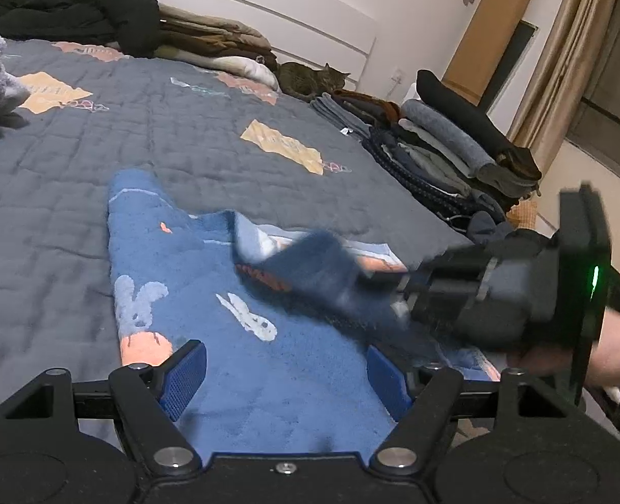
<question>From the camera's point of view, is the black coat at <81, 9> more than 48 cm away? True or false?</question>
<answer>true</answer>
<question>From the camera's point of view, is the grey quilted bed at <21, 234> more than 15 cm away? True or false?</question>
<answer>true</answer>
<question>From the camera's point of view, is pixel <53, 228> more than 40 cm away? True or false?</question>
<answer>false</answer>
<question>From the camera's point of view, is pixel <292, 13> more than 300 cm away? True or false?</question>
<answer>false</answer>
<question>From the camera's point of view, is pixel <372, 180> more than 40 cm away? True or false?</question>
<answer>true</answer>
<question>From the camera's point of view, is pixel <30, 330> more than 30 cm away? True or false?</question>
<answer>false</answer>
